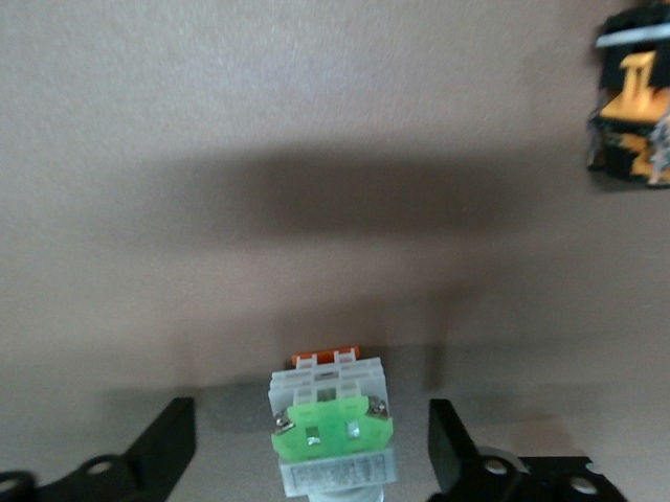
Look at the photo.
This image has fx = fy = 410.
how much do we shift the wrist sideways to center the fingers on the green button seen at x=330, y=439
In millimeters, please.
right by 8

